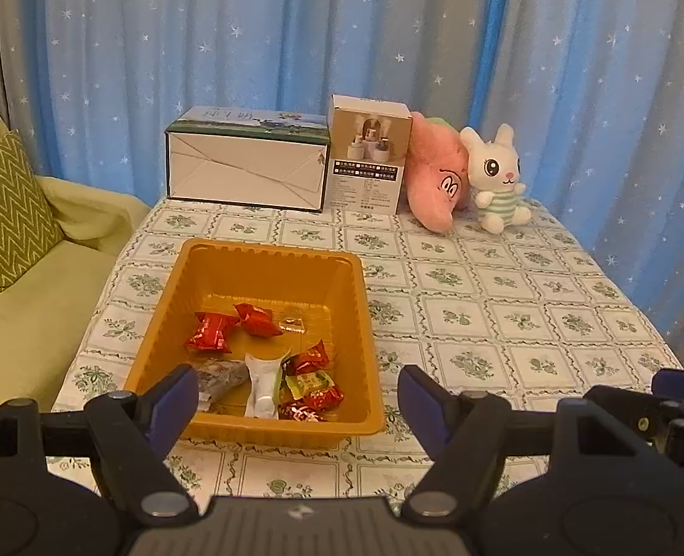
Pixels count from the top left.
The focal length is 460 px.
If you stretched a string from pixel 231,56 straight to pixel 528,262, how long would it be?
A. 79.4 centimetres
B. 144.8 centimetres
A
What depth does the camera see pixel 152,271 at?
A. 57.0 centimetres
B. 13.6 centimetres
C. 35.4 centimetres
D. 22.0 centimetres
A
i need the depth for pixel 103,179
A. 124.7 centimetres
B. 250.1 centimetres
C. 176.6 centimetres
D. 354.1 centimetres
A
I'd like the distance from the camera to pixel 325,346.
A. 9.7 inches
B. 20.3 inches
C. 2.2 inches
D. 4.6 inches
B
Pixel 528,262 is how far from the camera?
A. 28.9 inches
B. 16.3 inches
A
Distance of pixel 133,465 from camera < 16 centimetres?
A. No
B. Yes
B
